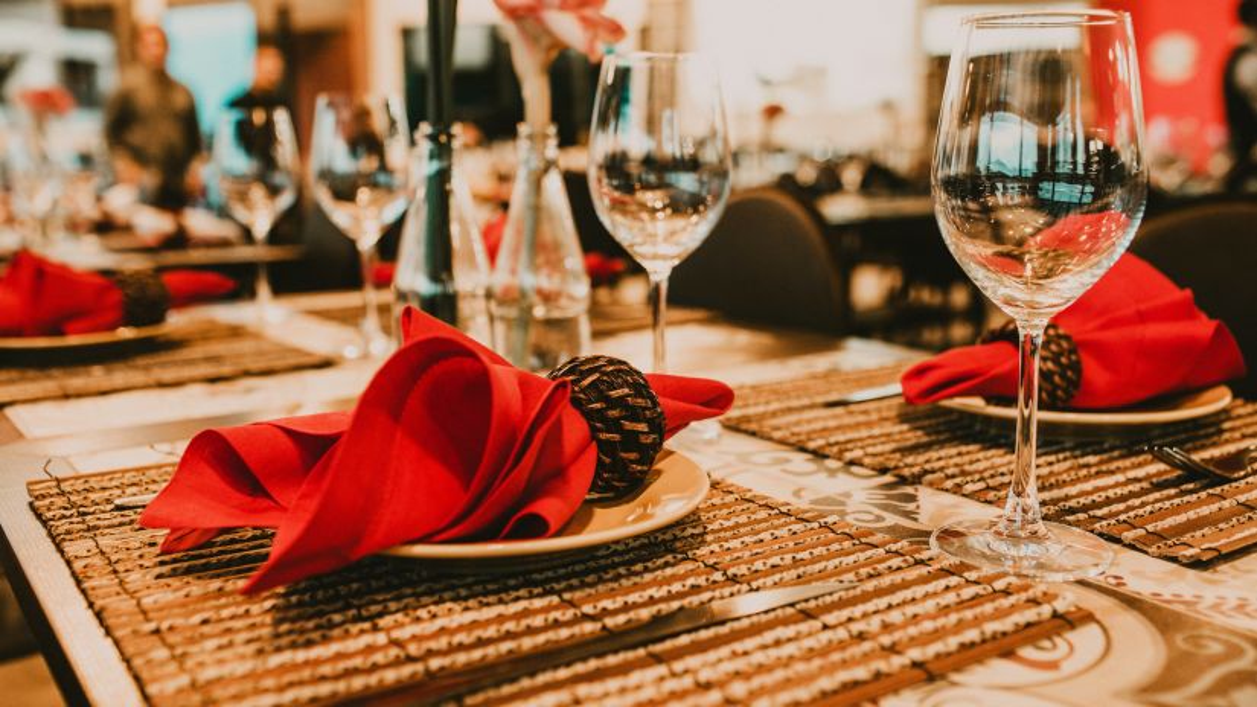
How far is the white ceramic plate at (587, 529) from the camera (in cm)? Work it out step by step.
Endpoints: (407, 558), (690, 457)
Actual span ~ 14.2 cm
Span in the image = sqrt((690 - 407)**2 + (558 - 457)**2) = 300 px
Focal length ~ 1160 px
Distance = focal length * actual span / span in the image = 1160 * 14.2 / 300 = 54.9 cm
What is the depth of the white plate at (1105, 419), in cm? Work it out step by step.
Endpoints: (943, 408), (1234, 395)
Actual span ~ 19.5 cm
Span in the image = sqrt((1234 - 943)**2 + (408 - 395)**2) = 291 px
Distance = focal length * actual span / span in the image = 1160 * 19.5 / 291 = 77.7 cm
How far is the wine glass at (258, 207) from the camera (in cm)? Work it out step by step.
Endpoints: (257, 107), (262, 324)
Actual span ~ 24.7 cm
Span in the image = sqrt((262 - 257)**2 + (324 - 107)**2) = 217 px
Distance = focal length * actual span / span in the image = 1160 * 24.7 / 217 = 132.0 cm
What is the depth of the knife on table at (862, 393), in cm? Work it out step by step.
Endpoints: (823, 403), (902, 388)
Actual span ~ 6.2 cm
Span in the image = sqrt((902 - 823)**2 + (403 - 388)**2) = 80 px
Distance = focal length * actual span / span in the image = 1160 * 6.2 / 80 = 89.9 cm
